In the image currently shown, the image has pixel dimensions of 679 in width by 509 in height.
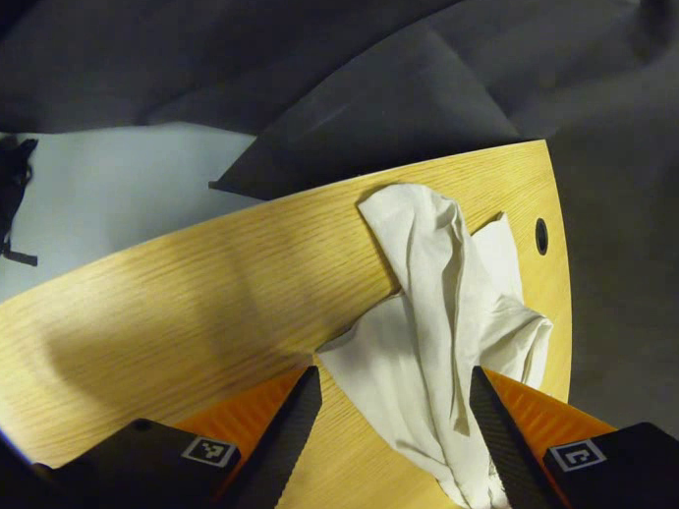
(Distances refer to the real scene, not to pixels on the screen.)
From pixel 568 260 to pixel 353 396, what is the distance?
20.78 inches

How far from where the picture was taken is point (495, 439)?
0.286 feet

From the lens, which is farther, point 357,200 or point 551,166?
point 551,166

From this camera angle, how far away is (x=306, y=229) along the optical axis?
18.1 cm

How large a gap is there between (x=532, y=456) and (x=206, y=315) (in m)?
0.15

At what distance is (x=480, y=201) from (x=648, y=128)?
1.036ft

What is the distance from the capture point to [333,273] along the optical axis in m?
0.19

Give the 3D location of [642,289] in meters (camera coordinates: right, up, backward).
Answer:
(0.512, -0.078, -0.351)

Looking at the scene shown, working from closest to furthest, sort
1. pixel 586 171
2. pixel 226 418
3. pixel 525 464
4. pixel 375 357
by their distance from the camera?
pixel 525 464 < pixel 226 418 < pixel 375 357 < pixel 586 171

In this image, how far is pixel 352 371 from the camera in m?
0.18

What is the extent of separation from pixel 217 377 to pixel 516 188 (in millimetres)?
396

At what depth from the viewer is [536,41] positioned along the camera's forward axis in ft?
0.85

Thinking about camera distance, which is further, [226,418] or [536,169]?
[536,169]

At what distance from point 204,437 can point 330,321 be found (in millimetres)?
117

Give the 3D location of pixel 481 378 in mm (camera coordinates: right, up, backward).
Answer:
(62, -65, -122)

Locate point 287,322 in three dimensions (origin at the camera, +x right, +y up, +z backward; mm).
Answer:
(-30, -43, -170)

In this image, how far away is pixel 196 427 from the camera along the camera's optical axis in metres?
0.09

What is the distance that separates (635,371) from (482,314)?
0.54 meters

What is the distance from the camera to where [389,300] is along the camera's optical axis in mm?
194

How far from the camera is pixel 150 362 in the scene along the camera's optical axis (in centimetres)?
12.6

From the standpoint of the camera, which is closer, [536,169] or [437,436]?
[437,436]

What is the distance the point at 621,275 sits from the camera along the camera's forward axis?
1.262 ft

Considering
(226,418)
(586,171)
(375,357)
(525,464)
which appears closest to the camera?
(525,464)
